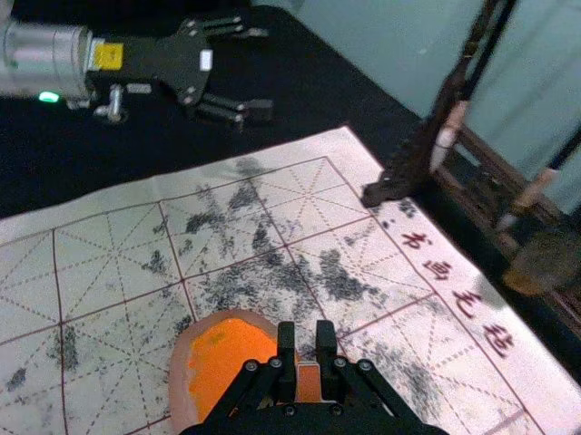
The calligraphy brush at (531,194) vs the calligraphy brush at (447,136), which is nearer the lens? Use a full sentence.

Between the calligraphy brush at (531,194) and the calligraphy brush at (447,136), the one that comes first in depth is the calligraphy brush at (531,194).

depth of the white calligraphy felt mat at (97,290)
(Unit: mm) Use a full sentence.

The z-distance from the camera to the white calligraphy felt mat at (97,290) is 302 millimetres.

